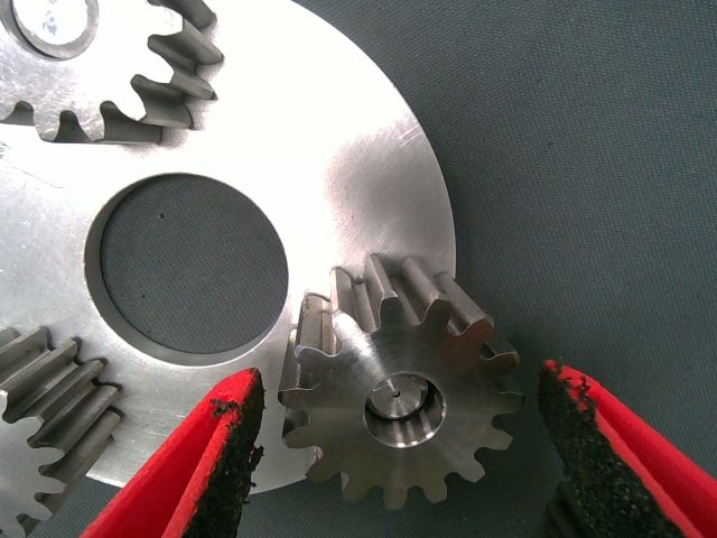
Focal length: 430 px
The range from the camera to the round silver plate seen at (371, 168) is 4.1 inches.
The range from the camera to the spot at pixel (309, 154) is 4.0 inches.
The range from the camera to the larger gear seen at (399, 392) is 3.6 inches.
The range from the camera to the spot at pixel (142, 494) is 2.4 inches.
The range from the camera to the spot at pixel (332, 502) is 5.5 inches.
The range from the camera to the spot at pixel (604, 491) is 2.7 inches.
